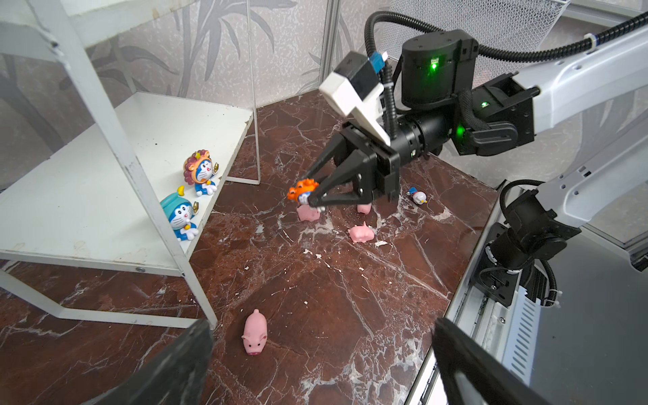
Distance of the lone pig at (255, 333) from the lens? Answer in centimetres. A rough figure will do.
31cm
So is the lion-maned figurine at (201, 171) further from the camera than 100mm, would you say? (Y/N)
Y
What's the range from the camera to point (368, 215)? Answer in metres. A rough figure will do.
0.51m
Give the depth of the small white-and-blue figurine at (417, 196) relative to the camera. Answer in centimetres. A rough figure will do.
55cm
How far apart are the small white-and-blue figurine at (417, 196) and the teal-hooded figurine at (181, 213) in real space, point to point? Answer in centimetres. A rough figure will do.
49cm
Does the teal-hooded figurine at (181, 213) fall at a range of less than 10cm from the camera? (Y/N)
N
